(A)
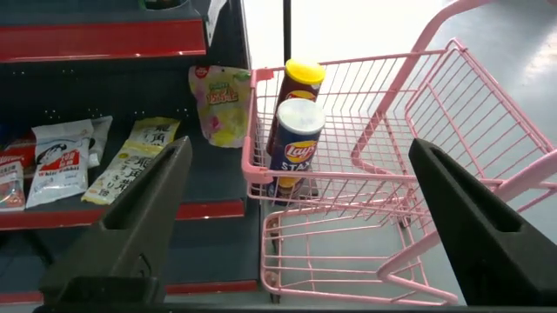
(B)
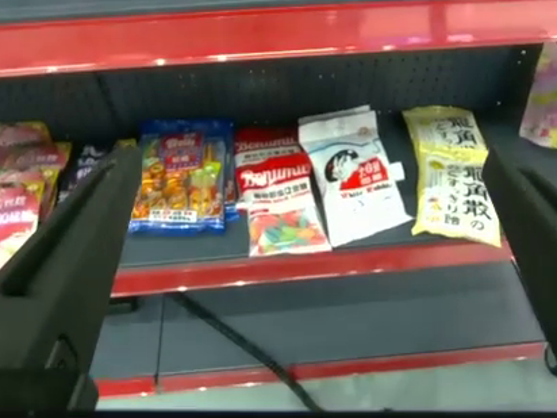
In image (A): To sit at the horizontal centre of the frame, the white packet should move right.
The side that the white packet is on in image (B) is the right.
